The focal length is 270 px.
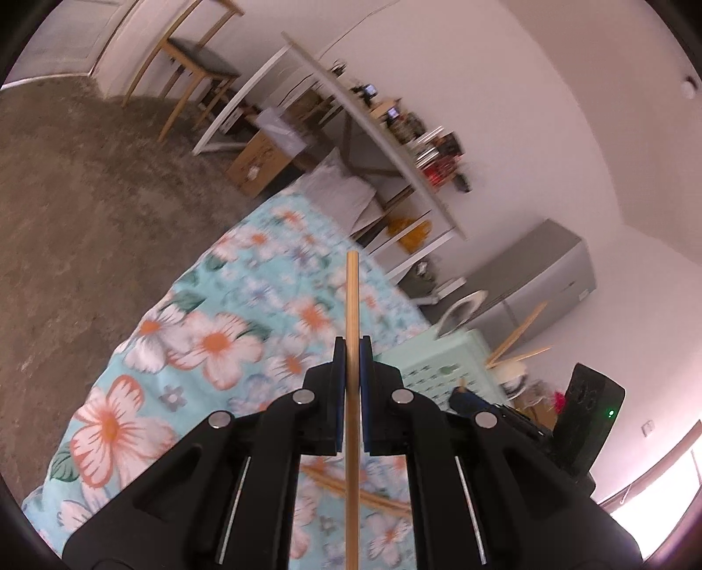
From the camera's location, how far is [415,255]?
3.766 ft

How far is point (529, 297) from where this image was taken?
1.830 meters

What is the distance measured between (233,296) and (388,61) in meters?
2.437

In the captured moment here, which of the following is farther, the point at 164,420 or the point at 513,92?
the point at 513,92

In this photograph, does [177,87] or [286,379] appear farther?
[177,87]

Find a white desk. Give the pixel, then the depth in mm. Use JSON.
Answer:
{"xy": [373, 132], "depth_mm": 944}

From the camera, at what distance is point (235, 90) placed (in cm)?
149.2

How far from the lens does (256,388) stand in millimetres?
177

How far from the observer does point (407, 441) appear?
6.8cm

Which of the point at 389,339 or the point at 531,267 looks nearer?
the point at 389,339

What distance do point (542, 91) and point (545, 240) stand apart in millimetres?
1469

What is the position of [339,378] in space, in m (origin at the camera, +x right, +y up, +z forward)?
(-0.005, -0.036, 0.093)

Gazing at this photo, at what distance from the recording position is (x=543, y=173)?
1.933m

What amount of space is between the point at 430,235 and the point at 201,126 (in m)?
1.978

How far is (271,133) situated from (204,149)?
1.229 feet

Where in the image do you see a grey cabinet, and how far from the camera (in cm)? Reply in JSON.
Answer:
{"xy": [535, 281], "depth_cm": 176.8}

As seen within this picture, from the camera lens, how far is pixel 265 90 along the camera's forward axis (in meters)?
1.726

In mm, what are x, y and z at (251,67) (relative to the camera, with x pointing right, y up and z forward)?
(-722, 1501, 1372)

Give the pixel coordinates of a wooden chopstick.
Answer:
(352, 303)

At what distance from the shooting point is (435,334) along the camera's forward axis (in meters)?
0.293
